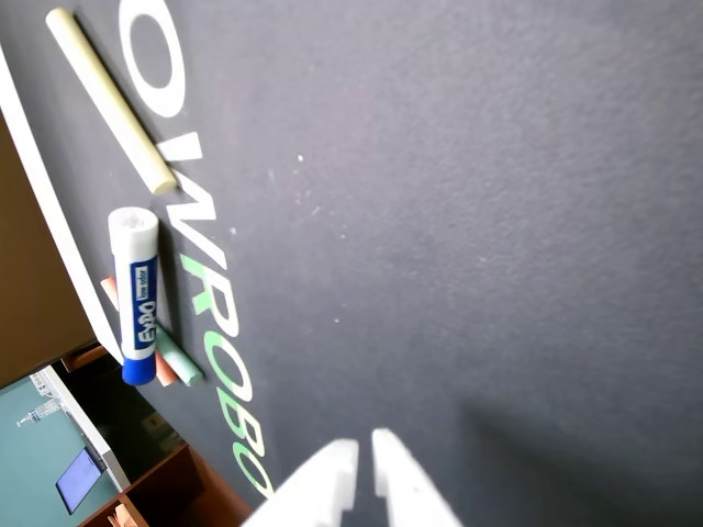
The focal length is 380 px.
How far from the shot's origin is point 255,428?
0.638ft

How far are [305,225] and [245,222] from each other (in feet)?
0.10

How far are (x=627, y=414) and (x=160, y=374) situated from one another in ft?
0.81

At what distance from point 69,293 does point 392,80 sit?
495 mm

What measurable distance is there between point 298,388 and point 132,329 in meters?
0.10

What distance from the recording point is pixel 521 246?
68mm

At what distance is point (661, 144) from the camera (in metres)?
0.05

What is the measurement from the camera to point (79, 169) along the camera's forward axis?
21.4 centimetres

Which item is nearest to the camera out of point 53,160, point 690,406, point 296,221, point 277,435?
point 690,406

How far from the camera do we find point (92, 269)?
0.931 feet

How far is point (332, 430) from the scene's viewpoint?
0.14 meters

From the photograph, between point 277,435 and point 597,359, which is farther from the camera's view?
point 277,435

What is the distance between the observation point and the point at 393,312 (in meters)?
0.10

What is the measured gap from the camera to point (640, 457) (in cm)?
6.9

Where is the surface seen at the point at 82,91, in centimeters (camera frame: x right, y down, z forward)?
(-11.8, -7.8, 16.8)

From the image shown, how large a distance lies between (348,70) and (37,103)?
236 mm

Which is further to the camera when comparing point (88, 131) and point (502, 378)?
point (88, 131)

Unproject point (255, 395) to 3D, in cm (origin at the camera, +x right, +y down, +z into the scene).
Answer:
(-4.3, 5.9, 17.7)

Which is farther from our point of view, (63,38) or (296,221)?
(63,38)

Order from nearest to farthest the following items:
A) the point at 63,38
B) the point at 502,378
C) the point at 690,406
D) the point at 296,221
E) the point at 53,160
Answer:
the point at 690,406
the point at 502,378
the point at 296,221
the point at 63,38
the point at 53,160

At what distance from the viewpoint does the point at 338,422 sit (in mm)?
136

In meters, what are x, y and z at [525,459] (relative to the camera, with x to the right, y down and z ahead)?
(0.040, 0.044, 0.087)

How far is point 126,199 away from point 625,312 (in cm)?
19.8
